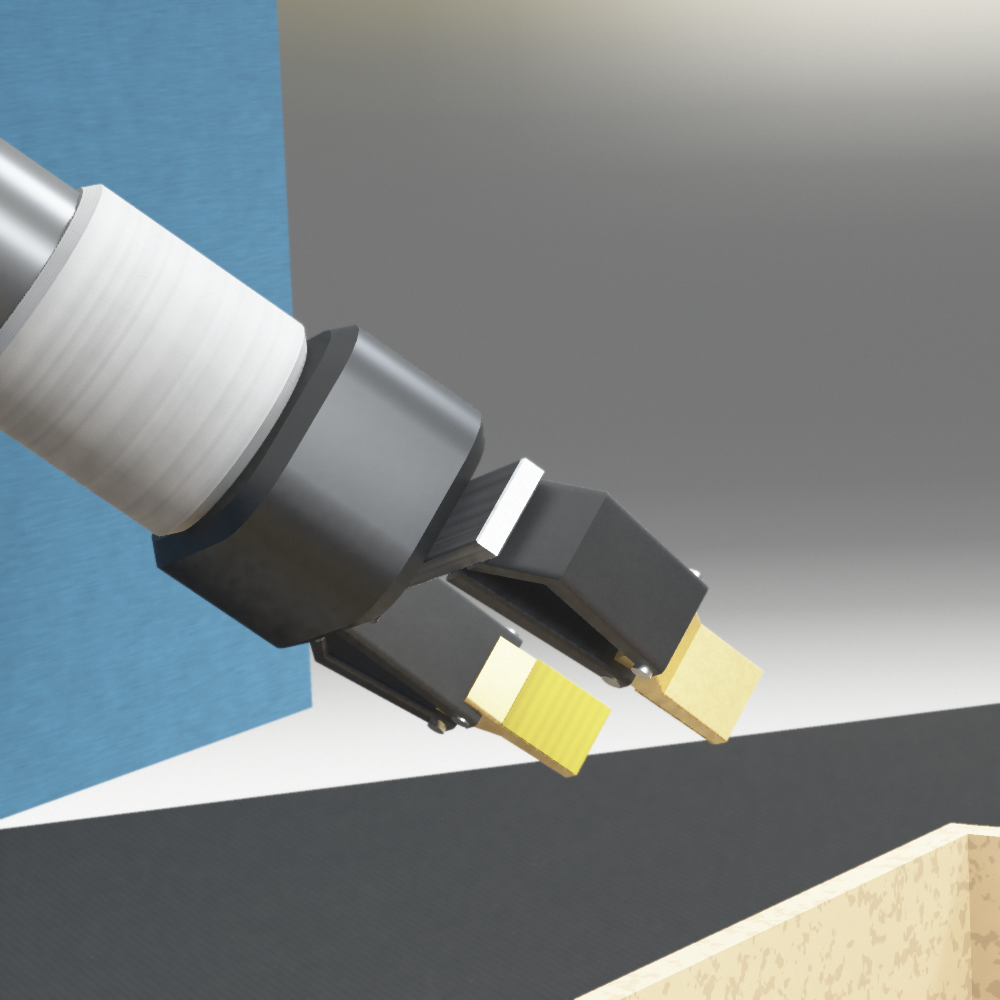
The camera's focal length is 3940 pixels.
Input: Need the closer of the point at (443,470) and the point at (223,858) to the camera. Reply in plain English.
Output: The point at (443,470) sits closer.
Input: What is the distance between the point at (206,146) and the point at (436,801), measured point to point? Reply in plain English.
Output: Approximately 1.08 m.
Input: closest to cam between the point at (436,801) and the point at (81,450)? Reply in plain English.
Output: Should be the point at (81,450).
